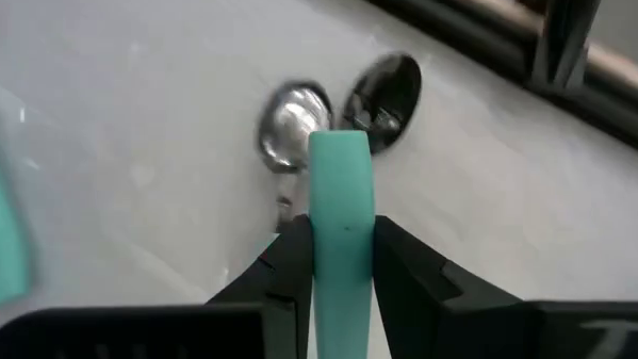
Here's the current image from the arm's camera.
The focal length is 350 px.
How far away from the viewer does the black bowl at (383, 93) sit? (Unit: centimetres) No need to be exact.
17 centimetres
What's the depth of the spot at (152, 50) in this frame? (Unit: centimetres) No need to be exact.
20 centimetres
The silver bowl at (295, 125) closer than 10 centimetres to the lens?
no
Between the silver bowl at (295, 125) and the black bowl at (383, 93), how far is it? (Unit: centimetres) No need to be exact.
5 centimetres
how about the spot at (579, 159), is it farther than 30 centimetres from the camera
no
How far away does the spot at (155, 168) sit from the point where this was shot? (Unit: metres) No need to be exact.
0.19 metres
